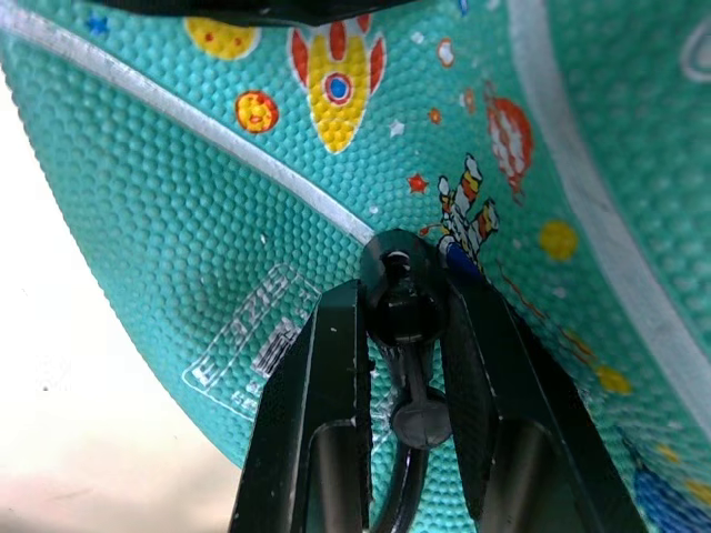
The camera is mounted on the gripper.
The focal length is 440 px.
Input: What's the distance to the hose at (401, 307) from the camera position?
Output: roughly 0.086 metres
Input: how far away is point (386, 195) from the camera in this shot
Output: roughly 0.094 metres
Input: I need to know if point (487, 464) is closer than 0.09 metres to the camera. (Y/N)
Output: Y
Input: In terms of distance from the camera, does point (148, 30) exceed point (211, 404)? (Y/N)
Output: N
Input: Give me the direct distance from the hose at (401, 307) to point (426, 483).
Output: roughly 0.048 metres
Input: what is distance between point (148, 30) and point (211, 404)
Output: roughly 0.076 metres
